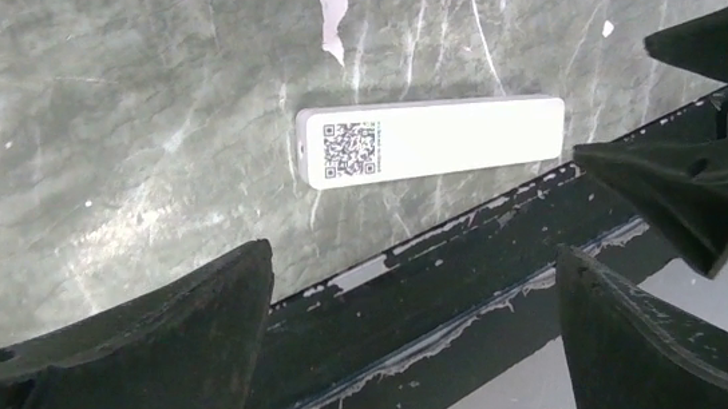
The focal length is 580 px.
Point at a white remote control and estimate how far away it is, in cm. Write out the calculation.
Pixel: (367, 143)
Edges: (429, 102), (433, 174)
Size in pixels = √((433 − 429)² + (174 − 102)²) = 72 px
True size ≈ 3.6 cm
Depth = focal length × true size / size in pixels = 580 × 3.6 / 72 = 29.0 cm
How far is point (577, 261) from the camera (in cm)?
12.8
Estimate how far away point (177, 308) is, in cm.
9.7
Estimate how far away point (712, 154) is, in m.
0.199
